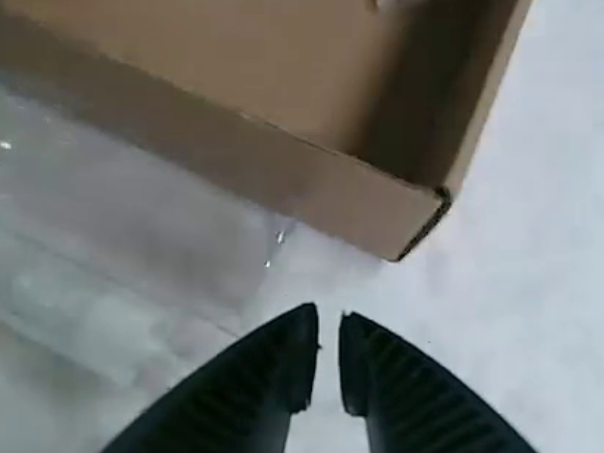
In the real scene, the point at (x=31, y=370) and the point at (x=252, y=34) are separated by 13 cm, point to point.
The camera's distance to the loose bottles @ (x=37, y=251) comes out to 20 cm.
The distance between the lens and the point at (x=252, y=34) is 24 cm.
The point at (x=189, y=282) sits 20 cm from the camera.
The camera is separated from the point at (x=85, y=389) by 19 cm.
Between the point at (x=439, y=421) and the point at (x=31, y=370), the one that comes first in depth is the point at (x=439, y=421).
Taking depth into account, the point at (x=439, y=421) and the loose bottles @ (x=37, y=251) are 14 cm apart.
